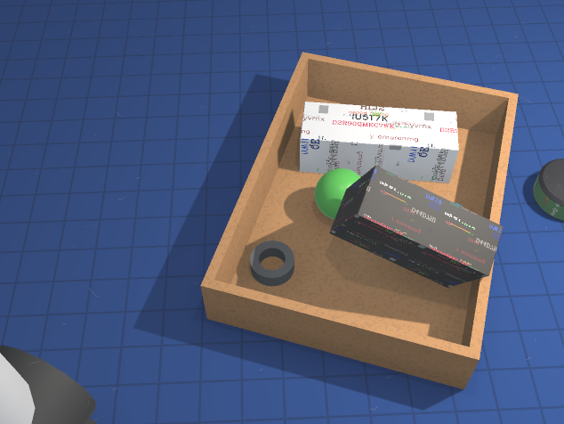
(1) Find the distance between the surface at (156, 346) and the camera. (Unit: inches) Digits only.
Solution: 31.1
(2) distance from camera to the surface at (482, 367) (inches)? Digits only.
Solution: 30.4
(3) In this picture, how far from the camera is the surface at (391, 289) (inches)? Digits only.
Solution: 32.7
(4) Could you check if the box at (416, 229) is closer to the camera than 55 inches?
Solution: Yes.
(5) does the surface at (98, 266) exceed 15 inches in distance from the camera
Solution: Yes.
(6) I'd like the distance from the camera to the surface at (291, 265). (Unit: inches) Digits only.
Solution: 32.6
